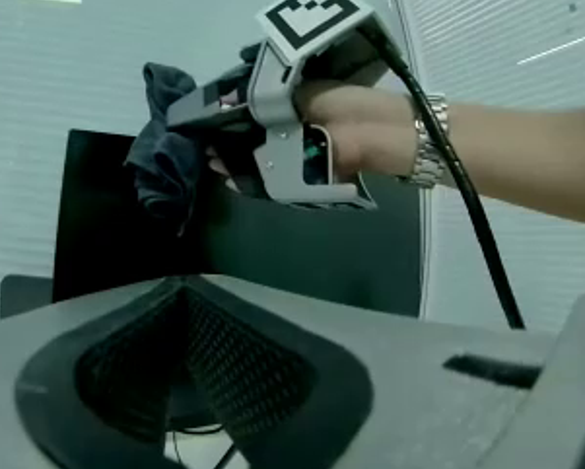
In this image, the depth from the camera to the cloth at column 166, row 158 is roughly 9 inches.
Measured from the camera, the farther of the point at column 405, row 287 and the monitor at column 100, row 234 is the point at column 405, row 287.
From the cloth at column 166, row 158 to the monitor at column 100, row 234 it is 5 inches.
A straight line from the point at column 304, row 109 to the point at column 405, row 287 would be 20 inches long.
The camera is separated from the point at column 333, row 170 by 8 inches.
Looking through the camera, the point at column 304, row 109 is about 8 inches away.
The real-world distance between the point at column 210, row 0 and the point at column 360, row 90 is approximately 21 inches.
